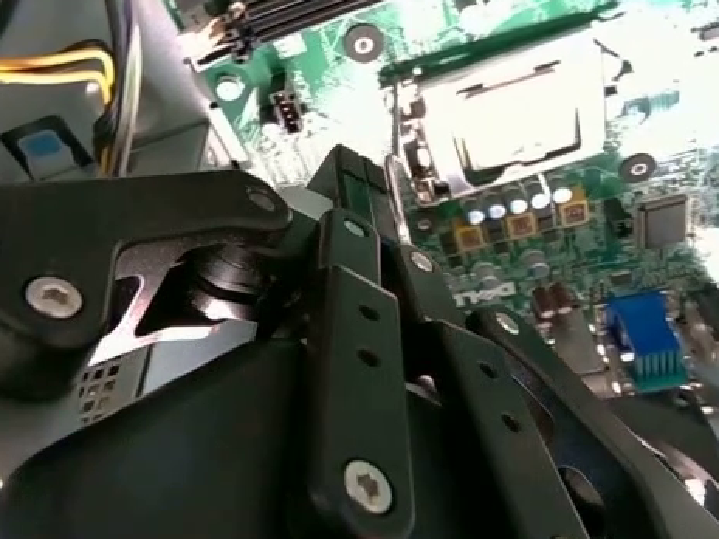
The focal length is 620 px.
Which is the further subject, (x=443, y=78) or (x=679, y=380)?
(x=679, y=380)

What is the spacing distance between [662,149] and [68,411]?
0.20 m

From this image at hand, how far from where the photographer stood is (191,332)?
10.6 cm

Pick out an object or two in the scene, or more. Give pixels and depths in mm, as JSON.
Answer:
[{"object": "cpu", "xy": [512, 113], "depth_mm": 192}]

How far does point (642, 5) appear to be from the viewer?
0.575 ft

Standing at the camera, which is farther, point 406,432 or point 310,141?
point 310,141

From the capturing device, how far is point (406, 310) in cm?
11.5

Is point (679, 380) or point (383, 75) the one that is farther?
point (679, 380)

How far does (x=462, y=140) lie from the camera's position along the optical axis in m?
0.20

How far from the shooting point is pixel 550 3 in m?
0.17

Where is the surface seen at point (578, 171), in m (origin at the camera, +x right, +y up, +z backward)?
(0.075, 0.034, -0.217)

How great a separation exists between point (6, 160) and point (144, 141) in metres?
0.05

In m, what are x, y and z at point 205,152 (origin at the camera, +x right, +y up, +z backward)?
(-0.051, 0.038, -0.196)

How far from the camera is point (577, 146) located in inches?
8.04

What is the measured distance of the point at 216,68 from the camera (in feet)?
0.60

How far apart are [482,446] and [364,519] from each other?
25 mm

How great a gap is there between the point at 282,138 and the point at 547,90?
8.4 cm

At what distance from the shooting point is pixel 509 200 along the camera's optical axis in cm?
21.7
